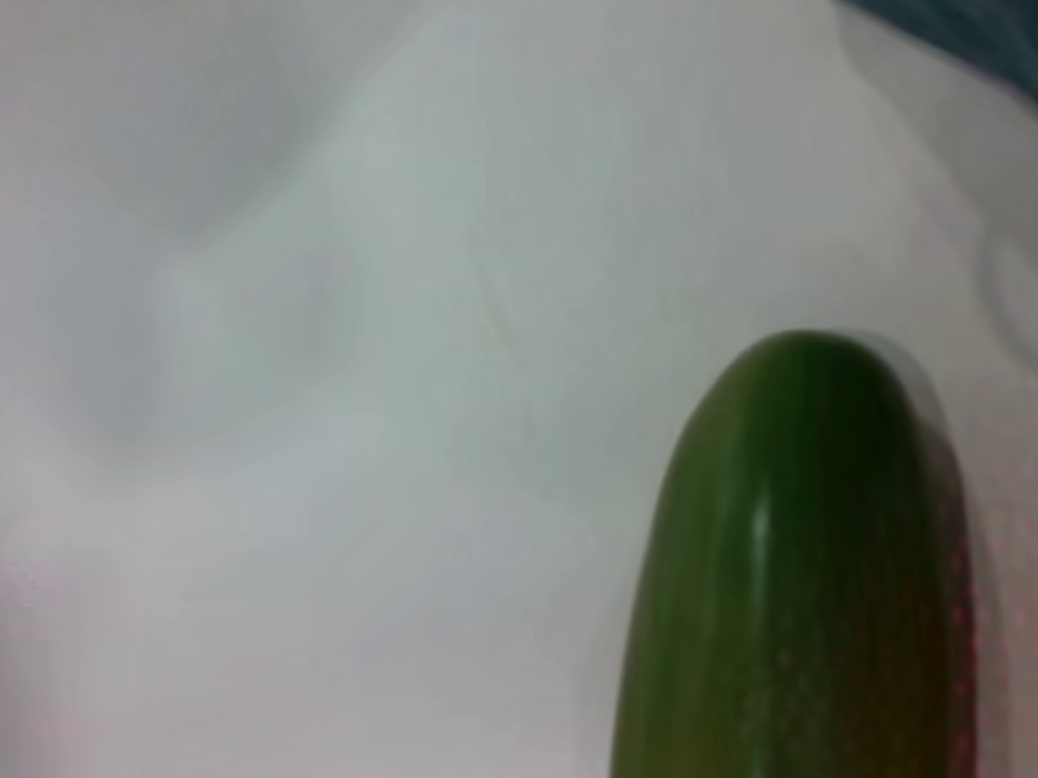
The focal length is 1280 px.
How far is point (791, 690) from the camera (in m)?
0.189
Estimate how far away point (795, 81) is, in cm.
24.2
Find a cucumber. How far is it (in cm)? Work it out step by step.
Position in the image: (785, 732)
Edge pixels: (639, 595), (943, 595)
Size in pixels = 943 - 639 = 304 px
Actual size: about 4.7 cm
Depth = focal length * actual size / size in pixels = 1280 * 4.7 / 304 = 19.8 cm
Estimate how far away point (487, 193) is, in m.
0.259
